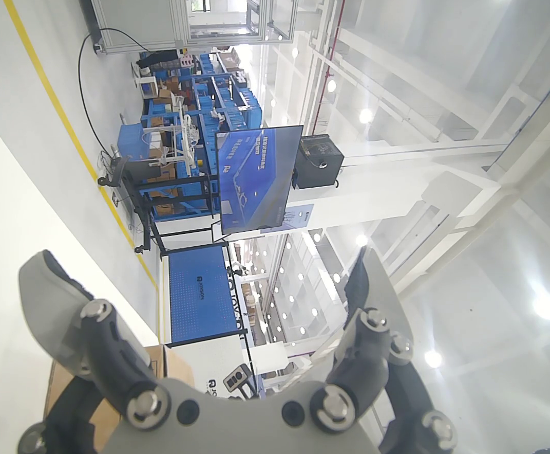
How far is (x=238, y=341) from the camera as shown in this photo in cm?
308.2

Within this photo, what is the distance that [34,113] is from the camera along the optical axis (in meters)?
1.166

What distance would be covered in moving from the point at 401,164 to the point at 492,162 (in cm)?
171.2

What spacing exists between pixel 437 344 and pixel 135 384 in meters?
6.579

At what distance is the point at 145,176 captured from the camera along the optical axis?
91.91 inches

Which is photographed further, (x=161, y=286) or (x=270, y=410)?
(x=161, y=286)

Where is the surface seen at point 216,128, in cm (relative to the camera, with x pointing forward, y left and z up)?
(375.6, 89.6, 151.7)

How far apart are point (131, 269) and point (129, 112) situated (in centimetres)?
222.3

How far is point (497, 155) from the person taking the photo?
4.573 metres

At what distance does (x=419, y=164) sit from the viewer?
4296mm

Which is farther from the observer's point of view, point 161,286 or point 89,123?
point 161,286

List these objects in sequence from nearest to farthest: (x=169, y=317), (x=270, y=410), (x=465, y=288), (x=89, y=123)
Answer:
1. (x=270, y=410)
2. (x=89, y=123)
3. (x=169, y=317)
4. (x=465, y=288)

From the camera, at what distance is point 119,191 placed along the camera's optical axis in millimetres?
2331

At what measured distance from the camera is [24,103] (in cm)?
109.3

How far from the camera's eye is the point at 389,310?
0.315 ft

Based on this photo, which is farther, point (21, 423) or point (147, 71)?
point (147, 71)

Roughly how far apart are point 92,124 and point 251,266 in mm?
5073

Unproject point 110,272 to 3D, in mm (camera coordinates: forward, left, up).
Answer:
(1840, 1351, -369)

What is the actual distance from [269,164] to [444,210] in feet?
11.657

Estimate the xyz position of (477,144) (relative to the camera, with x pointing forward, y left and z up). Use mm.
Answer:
(4377, -3356, 1368)

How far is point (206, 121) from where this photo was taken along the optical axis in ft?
12.503

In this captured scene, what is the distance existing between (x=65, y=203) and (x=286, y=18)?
9.547ft

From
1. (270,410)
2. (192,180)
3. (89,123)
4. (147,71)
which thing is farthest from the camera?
(147,71)
